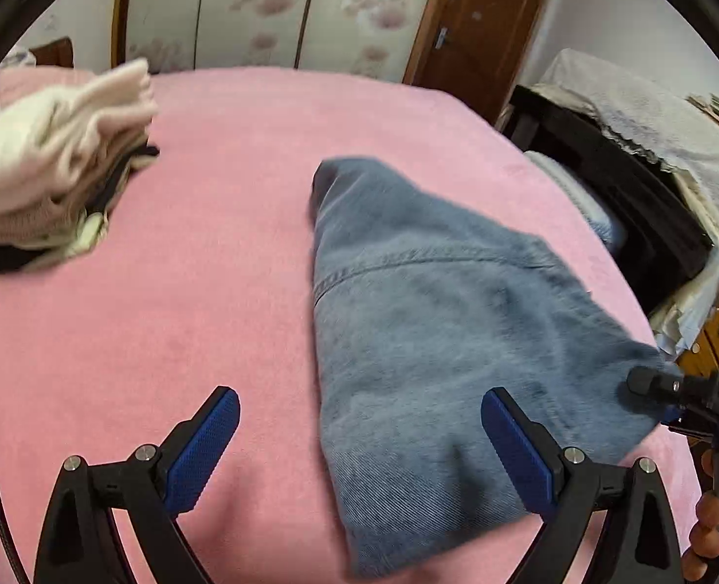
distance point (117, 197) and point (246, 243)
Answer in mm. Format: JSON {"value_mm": 225}
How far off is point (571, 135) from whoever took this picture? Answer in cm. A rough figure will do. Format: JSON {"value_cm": 103}
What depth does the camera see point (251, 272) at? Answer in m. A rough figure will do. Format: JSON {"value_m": 0.23}
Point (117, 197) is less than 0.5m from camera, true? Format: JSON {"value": true}
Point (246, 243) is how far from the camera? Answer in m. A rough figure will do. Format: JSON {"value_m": 0.26}
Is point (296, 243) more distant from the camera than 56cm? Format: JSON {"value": false}
